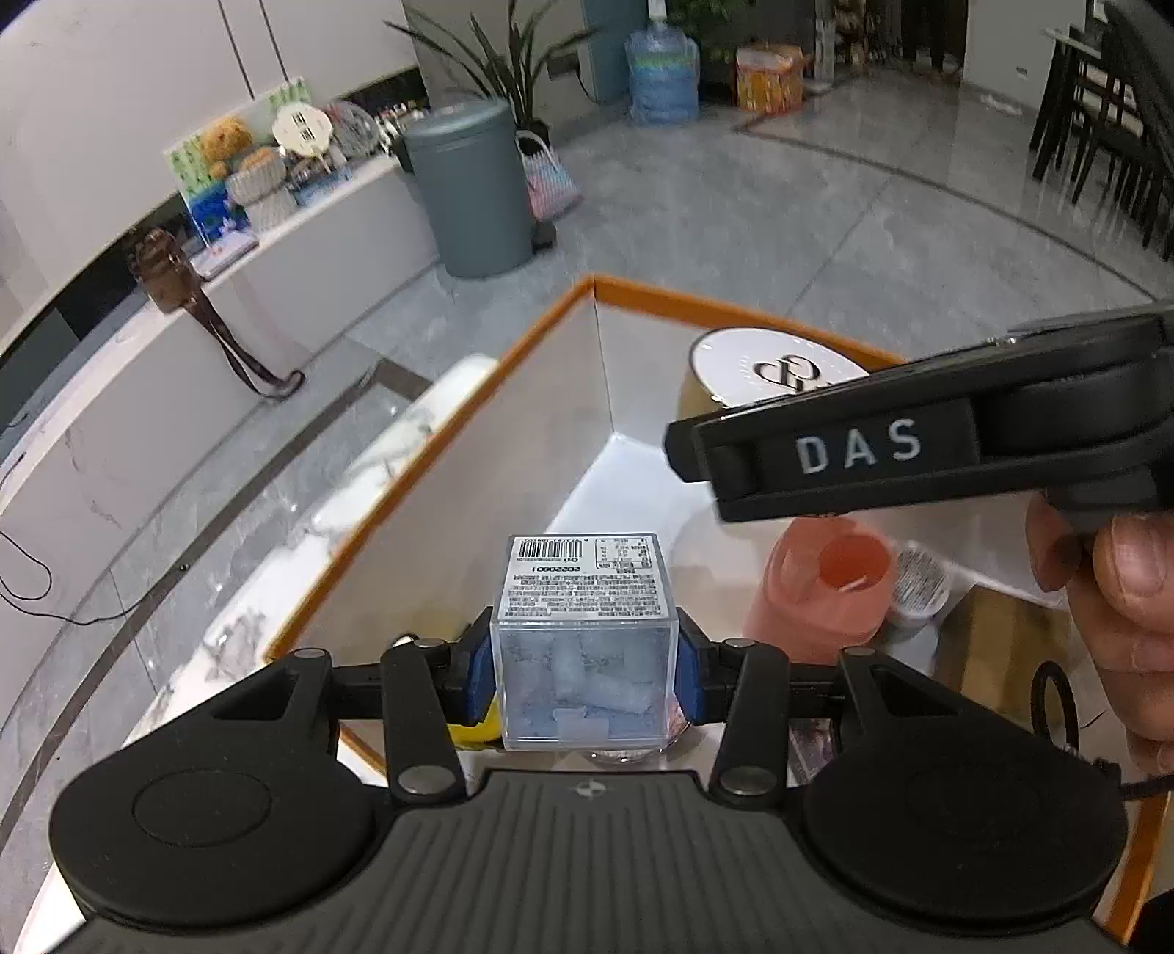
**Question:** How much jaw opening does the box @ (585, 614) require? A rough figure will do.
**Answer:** 4 cm

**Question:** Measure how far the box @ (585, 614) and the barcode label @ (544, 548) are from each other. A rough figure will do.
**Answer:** 3 cm

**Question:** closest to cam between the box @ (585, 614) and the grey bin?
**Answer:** The box

